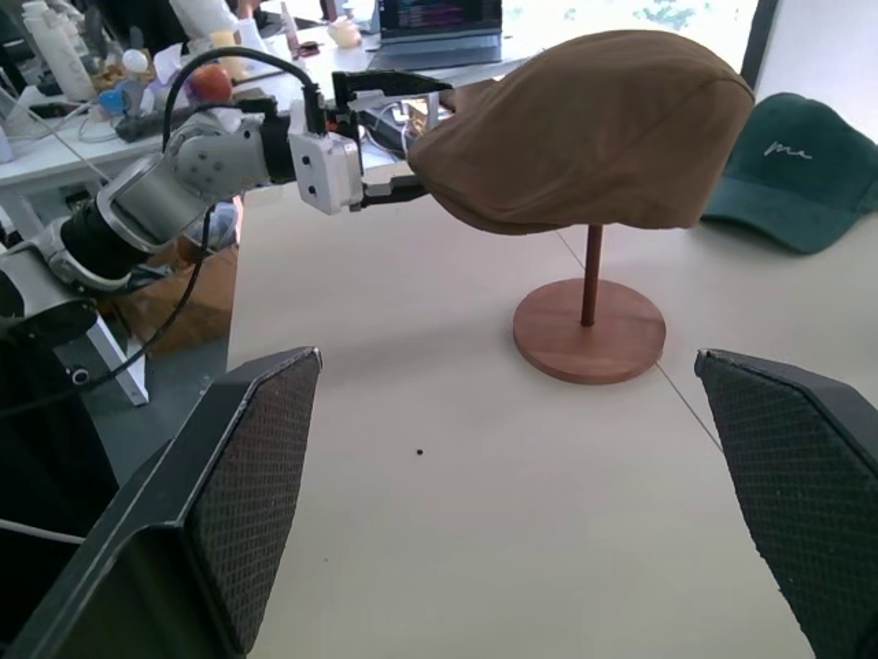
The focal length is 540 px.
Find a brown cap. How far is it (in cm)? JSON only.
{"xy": [618, 126], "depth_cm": 34.0}
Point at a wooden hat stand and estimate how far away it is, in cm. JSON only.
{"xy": [590, 330], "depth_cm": 50.5}
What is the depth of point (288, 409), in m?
0.086
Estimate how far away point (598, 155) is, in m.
0.342
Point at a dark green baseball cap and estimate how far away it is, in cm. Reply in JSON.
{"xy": [778, 172], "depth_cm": 64.9}
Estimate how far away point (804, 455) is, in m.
0.072
